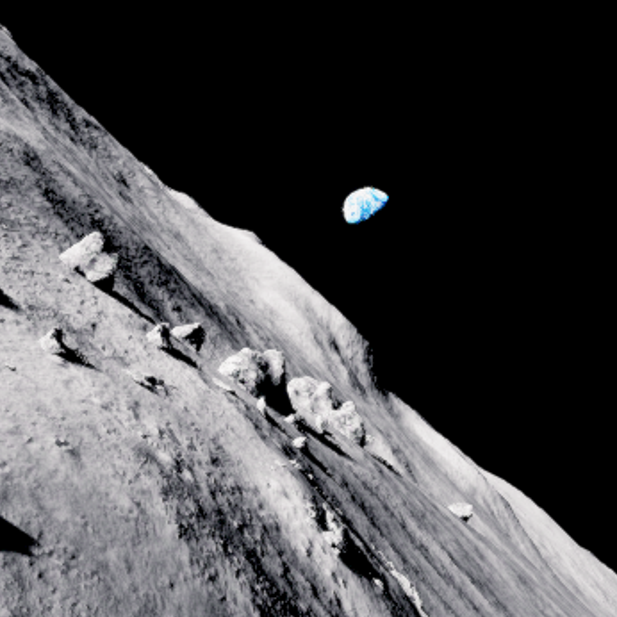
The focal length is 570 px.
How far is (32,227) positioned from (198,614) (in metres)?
57.6

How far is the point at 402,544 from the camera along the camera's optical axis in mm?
67867

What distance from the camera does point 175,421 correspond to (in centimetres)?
3423

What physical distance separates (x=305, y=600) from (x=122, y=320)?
36.0m

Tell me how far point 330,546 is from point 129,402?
13856mm

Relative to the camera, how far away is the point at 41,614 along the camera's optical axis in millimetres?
11343

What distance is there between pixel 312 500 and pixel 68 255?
37.8m

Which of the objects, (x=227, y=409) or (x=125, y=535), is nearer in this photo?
(x=125, y=535)

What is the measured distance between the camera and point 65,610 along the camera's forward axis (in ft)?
39.1

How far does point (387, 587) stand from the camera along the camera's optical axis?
126 ft

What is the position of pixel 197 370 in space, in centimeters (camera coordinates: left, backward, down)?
(1130, -5824, 575)

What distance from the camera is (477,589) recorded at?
283 ft

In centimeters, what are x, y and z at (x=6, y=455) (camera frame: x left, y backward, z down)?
(794, -1541, 373)

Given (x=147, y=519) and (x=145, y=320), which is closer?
(x=147, y=519)

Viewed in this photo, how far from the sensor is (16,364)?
81.8ft

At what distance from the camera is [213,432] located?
37943 millimetres

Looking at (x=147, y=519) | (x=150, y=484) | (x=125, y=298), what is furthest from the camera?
(x=125, y=298)

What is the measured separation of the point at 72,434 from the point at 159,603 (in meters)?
7.70

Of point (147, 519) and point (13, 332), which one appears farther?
point (13, 332)

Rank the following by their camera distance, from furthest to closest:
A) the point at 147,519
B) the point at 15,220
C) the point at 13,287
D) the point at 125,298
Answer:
1. the point at 125,298
2. the point at 15,220
3. the point at 13,287
4. the point at 147,519

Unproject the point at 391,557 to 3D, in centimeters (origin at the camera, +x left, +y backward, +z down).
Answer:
(-744, -5700, 2231)

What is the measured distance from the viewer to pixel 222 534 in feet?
76.1

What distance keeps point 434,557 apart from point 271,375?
30.7 m
